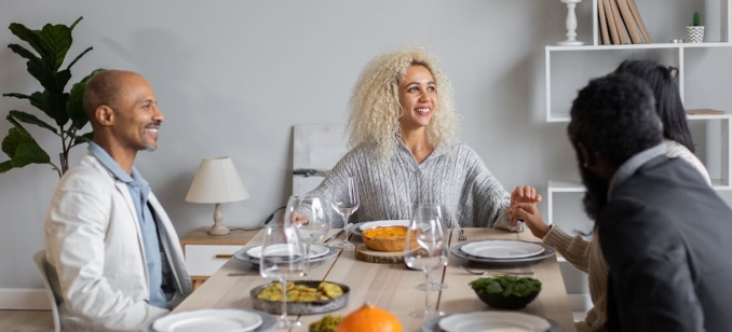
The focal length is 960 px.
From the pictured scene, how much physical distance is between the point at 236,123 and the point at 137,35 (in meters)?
0.69

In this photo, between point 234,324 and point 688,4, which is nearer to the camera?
point 234,324

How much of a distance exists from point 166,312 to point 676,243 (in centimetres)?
129

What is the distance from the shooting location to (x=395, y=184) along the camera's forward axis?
3.57m

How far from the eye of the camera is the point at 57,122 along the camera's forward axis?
482cm

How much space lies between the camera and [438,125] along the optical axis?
365 centimetres

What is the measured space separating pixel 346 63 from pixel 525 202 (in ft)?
6.72

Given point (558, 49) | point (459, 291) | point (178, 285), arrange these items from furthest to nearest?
point (558, 49) > point (178, 285) > point (459, 291)

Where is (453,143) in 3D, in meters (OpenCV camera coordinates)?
(0.33, -0.08, 3.63)

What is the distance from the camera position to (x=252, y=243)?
302cm

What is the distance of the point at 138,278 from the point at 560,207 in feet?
8.99

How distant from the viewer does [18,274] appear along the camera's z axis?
17.5 feet

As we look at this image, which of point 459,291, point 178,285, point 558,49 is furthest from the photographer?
point 558,49

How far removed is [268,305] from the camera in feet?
6.91

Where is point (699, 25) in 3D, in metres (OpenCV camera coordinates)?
(1.55, -0.66, 4.46)

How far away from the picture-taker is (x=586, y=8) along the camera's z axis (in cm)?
466

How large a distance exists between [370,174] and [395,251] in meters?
0.89

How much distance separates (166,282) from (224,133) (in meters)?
2.11

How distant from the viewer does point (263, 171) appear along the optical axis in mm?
5017

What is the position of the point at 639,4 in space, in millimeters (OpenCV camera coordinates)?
(1323, -780, 4622)

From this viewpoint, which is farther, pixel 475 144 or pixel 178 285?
pixel 475 144

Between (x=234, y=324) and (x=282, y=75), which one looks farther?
(x=282, y=75)

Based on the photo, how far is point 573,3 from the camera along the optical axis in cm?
450
